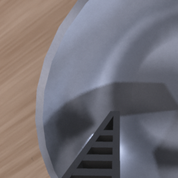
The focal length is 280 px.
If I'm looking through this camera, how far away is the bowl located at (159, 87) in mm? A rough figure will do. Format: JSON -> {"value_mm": 153}
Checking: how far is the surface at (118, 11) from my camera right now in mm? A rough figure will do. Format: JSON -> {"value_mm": 125}
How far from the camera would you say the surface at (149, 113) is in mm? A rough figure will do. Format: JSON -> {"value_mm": 159}
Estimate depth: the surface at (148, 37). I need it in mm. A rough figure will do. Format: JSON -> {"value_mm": 144}
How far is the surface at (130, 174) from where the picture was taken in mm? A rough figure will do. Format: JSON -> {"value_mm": 161}
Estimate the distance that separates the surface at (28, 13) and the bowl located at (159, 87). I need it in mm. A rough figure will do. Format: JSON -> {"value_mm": 78}
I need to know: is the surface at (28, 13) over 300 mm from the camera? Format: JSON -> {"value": false}
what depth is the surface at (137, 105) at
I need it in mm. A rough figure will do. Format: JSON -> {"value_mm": 157}
